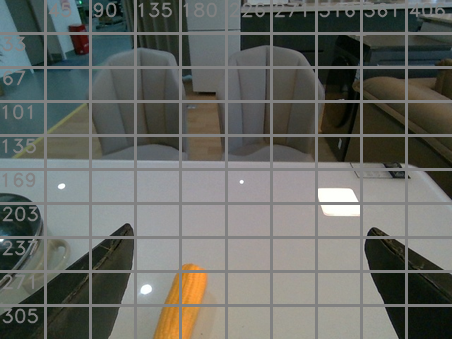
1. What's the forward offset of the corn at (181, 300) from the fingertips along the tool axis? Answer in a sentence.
In the gripper's forward direction, the gap from the tips to the corn at (181, 300) measures 17.1 cm.
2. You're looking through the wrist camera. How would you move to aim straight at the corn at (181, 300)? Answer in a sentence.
The gripper is lined up with the corn at (181, 300) once it moves 7.0 cm left and 27.7 cm down.
